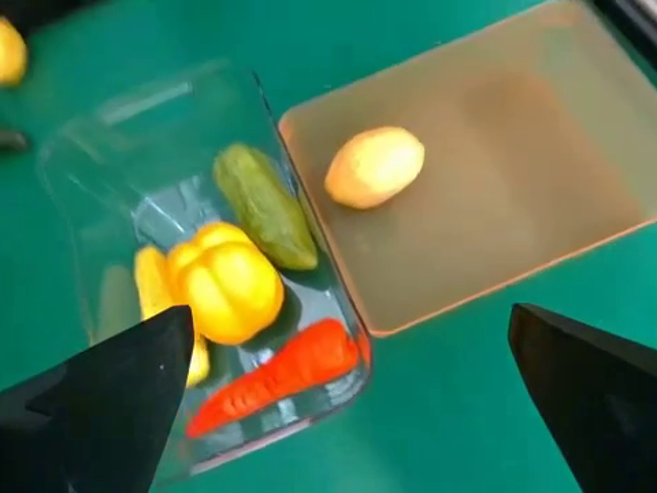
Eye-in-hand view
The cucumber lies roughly 24 cm from the fingertips.
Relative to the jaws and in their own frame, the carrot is 4 cm left, 14 cm down and 17 cm forward.
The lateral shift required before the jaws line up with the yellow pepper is 7 cm left.
